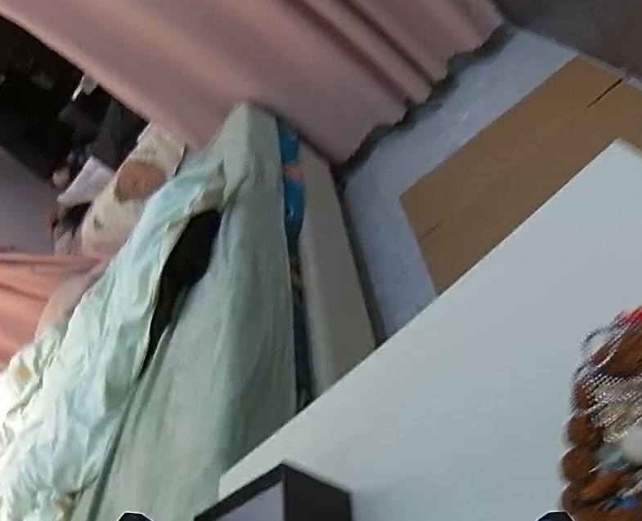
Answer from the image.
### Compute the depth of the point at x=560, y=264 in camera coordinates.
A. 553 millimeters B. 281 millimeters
B

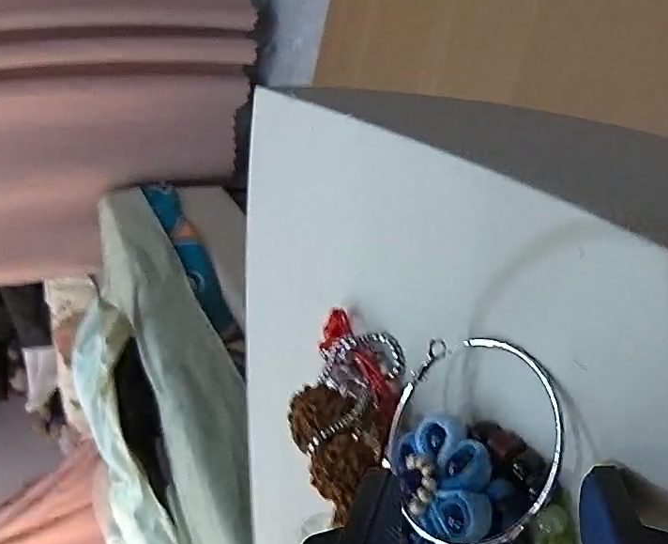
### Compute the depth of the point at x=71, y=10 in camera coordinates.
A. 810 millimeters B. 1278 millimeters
B

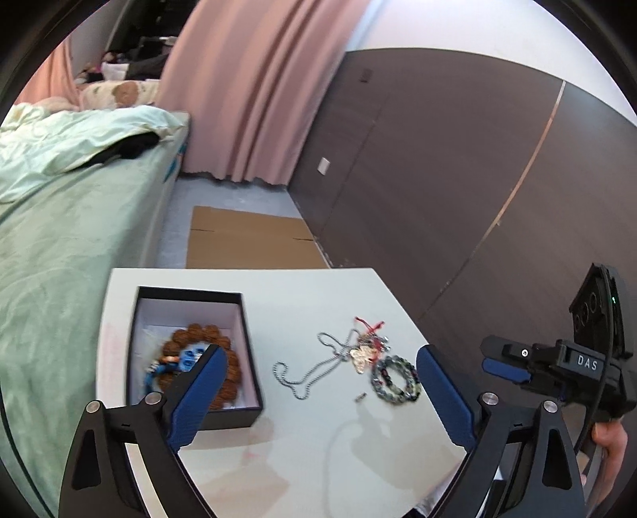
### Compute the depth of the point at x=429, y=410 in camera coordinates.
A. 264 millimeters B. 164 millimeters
A

